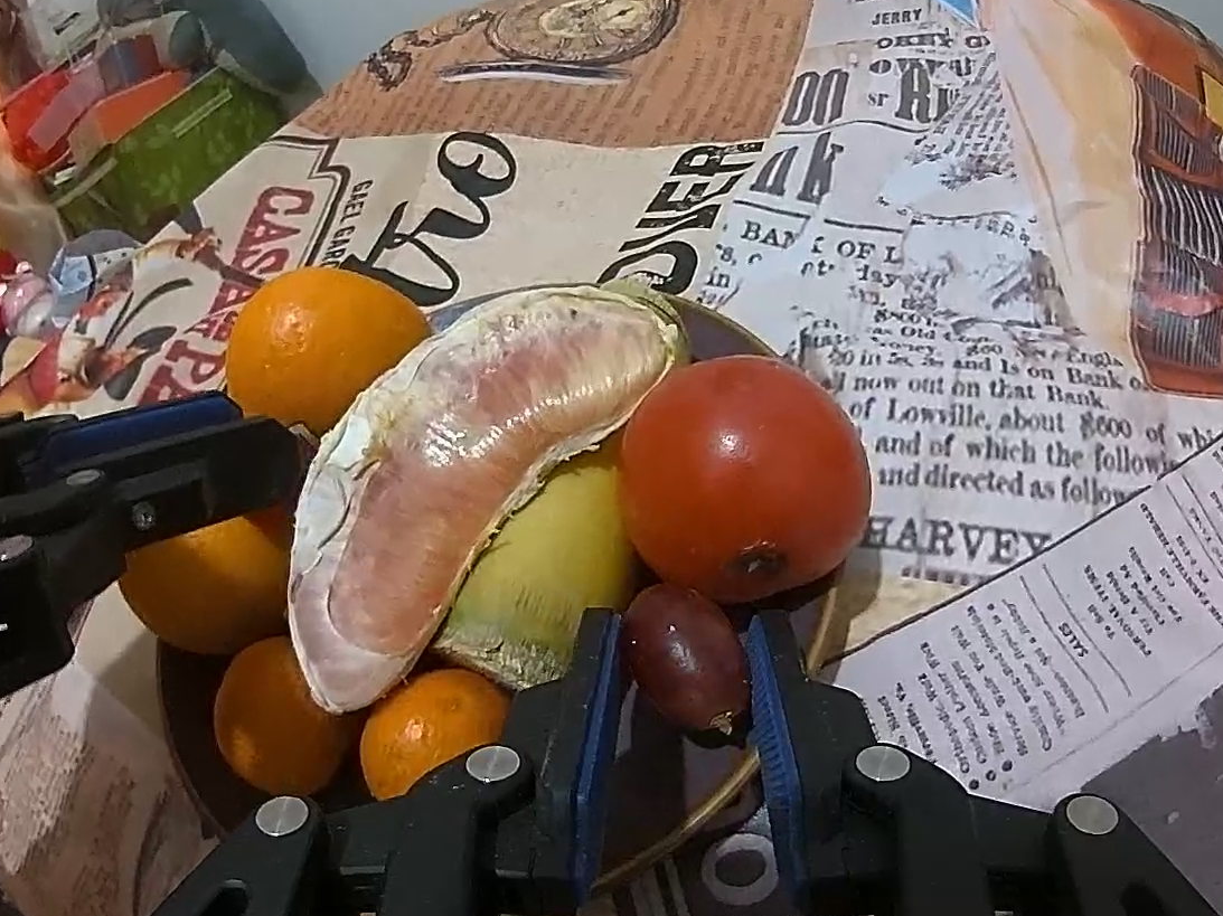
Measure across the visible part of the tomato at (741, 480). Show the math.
Real size ≈ 4.8 cm
Edges: (620, 499), (867, 461)
Size in pixels = √((867 − 620)² + (499 − 461)²) = 250 px
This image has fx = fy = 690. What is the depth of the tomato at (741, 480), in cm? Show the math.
Distance from the camera = focal length × real size / size in pixels = 690 × 4.8 / 250 = 13.2 cm
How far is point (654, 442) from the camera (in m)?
0.133
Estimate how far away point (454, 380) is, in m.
0.142
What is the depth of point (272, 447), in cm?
12.3
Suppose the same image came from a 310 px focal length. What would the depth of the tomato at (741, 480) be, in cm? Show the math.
Distance from the camera = focal length × real size / size in pixels = 310 × 4.8 / 250 = 6.0 cm
